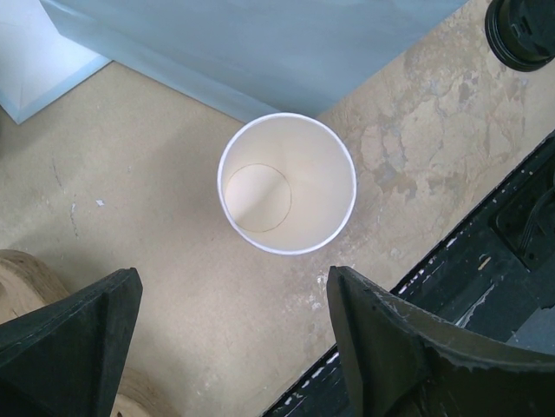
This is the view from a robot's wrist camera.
If the cup drifted to the right in the image, would it gain clearance from the black lid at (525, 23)?
=> no
If a wipe transition reveals the image starting from the left edge, is the gripper revealed after or before the black lid?
=> before
